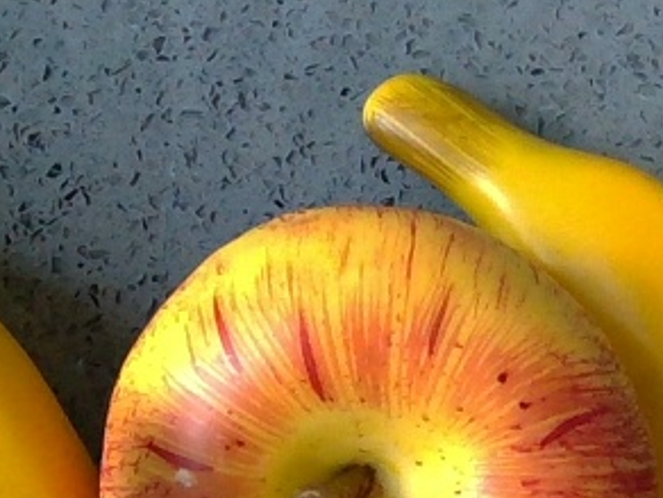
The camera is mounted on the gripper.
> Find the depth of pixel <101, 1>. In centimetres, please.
17.2
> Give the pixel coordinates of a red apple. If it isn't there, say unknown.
<382, 478>
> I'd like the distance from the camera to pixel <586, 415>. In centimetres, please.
10.6
